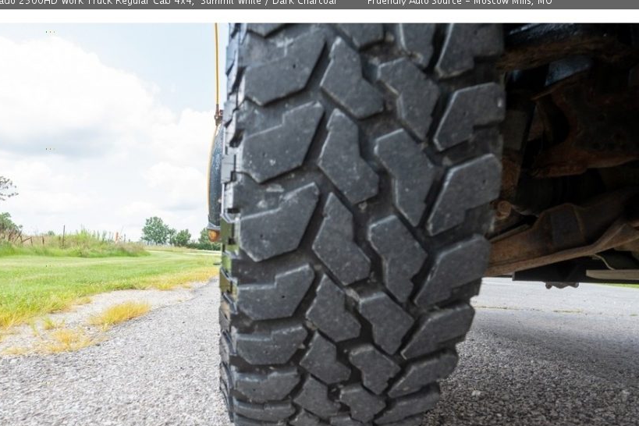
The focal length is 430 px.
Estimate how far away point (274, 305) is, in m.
0.44
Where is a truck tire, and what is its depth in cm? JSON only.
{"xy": [354, 220], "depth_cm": 41.9}
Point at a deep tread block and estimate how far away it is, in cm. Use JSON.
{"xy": [406, 172], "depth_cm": 40.9}
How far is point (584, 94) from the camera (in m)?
0.56
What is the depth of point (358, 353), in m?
0.46
